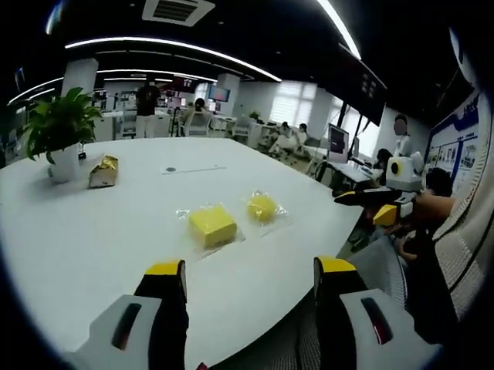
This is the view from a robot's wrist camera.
Width across the square block at pixel (212, 225), please. [mm] -> 91 millimeters.
